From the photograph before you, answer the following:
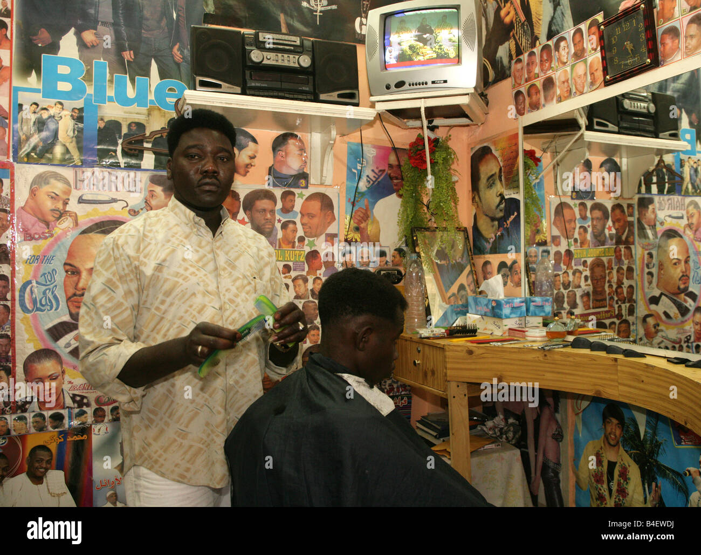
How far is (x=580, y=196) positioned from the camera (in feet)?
6.47

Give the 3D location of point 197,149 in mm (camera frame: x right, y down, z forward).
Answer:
(-466, -390, 1430)

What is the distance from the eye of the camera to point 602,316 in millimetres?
1937

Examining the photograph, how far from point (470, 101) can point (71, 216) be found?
1.95m

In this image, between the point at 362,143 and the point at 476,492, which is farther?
the point at 362,143

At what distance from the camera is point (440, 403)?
2760mm

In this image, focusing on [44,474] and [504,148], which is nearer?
[44,474]

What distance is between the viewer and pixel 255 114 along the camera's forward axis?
2180mm

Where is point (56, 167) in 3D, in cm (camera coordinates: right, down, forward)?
(-130, -49, 208)

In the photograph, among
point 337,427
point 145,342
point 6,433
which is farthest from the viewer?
point 6,433

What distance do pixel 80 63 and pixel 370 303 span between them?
1.83 metres

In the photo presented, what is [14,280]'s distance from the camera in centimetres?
204

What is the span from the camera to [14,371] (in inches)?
80.0

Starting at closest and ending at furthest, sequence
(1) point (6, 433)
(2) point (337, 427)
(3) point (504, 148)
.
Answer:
1. (2) point (337, 427)
2. (1) point (6, 433)
3. (3) point (504, 148)

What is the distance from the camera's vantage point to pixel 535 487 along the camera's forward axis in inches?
93.9

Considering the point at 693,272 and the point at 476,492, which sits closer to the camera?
the point at 476,492

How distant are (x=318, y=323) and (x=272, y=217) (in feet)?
2.04

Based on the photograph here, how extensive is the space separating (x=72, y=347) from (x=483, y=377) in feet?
5.93

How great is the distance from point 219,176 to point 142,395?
0.68 m

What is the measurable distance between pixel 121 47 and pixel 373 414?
6.76 feet

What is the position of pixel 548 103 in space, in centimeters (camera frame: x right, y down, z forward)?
(94, -83, 225)

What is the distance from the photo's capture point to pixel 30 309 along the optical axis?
206 cm

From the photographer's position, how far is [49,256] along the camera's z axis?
2.08m
